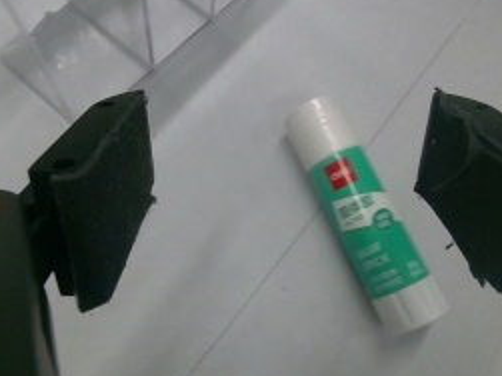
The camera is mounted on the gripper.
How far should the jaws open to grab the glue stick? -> about 2.4 cm
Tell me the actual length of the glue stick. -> about 9.4 cm
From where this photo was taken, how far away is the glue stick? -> about 15.9 cm
